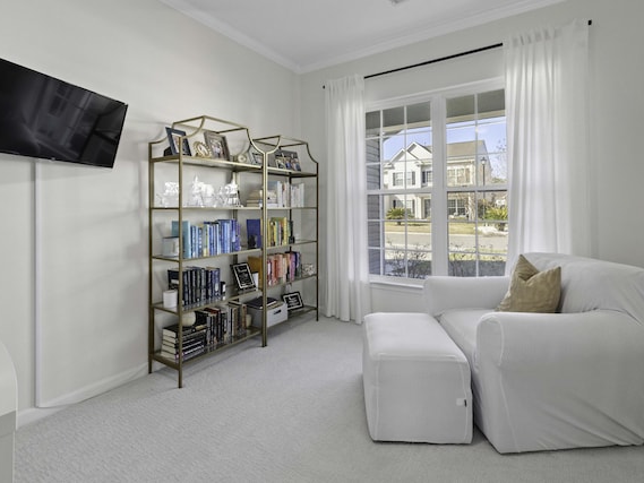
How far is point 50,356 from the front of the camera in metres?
2.30

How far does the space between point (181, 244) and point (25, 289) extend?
859mm

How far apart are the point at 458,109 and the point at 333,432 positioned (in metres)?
2.92

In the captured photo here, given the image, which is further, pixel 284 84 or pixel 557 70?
pixel 284 84

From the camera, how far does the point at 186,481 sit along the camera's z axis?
1.64 meters

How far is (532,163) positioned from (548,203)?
339mm

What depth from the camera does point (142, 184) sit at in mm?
2766

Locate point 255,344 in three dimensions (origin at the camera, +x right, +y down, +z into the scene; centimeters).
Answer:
(-59, 91, 335)

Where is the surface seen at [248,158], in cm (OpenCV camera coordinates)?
(-65, -73, 335)

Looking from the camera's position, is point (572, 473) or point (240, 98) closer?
point (572, 473)

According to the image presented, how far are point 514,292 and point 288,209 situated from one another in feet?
8.04

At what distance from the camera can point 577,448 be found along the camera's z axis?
1724 mm

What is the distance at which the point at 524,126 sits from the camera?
9.52 feet

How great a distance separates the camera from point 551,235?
282 centimetres

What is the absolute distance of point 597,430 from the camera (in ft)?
5.59

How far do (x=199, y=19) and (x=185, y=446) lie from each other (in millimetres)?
3145

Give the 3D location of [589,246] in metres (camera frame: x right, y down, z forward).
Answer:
(1.99, 0.03, 2.70)

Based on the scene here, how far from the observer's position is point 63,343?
7.76 feet

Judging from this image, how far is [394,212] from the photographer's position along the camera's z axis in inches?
151

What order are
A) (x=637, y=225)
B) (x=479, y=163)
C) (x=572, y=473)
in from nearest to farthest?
(x=572, y=473) < (x=637, y=225) < (x=479, y=163)

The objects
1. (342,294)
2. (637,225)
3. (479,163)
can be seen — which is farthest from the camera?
(342,294)

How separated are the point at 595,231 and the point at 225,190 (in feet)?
9.60

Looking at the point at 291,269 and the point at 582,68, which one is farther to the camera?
the point at 291,269
